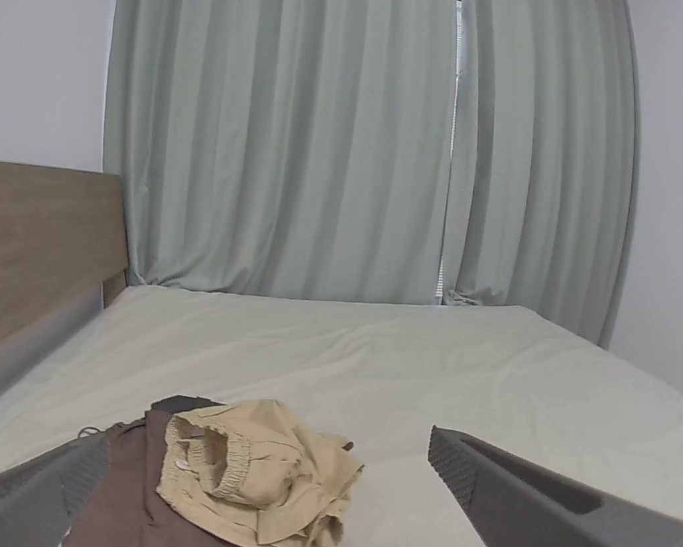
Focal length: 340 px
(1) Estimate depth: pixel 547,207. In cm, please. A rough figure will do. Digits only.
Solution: 172
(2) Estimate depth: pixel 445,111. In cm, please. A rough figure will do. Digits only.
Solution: 147
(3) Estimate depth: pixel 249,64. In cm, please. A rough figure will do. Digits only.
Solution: 123
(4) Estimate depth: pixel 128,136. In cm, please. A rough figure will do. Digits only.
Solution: 112
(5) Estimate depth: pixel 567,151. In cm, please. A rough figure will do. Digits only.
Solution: 168
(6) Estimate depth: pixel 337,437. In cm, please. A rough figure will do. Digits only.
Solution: 57
